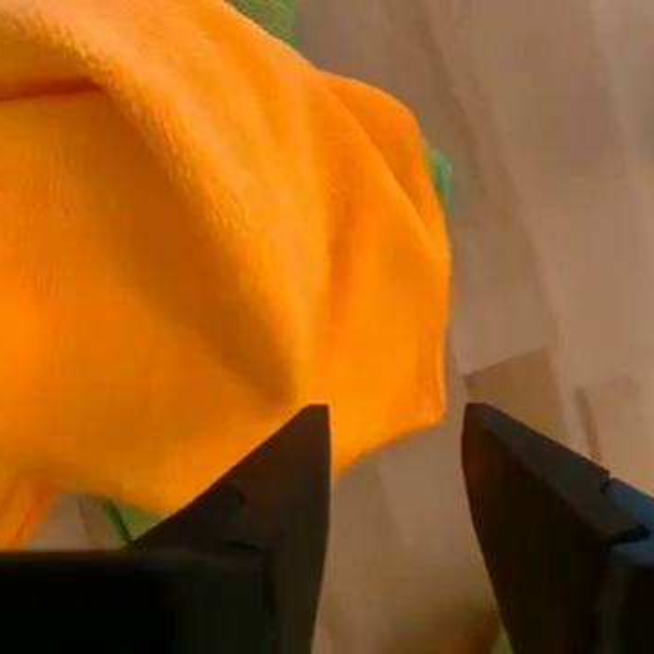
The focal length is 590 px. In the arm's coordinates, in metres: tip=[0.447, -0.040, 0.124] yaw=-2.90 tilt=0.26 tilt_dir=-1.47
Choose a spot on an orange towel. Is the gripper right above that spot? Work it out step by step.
Orange towel: pixel (109, 262)
Going straight down, the gripper lands at: (364, 341)
Error right in the picture ≈ -0.062 m
Error up in the picture ≈ 0.031 m
Picture right, in the arm's axes = (cos(yaw), sin(yaw)) = (cos(-2.90), sin(-2.90)) = (-0.971, -0.239)
Picture up, in the arm's axes = (-sin(yaw), cos(yaw)) = (0.239, -0.971)
Move = error right × picture right + error up × picture up = -0.062 × (-0.971, -0.239) + 0.031 × (0.239, -0.971) = (0.068, -0.015) m
Goal = tip + move = (0.447, -0.040) + (0.068, -0.015) = (0.515, -0.055) m
Length of the move = √(0.068² + (-0.015)²) = 0.070 m
Lined up (within 0.02 m)? 0.070 ≥ 0.02, so no
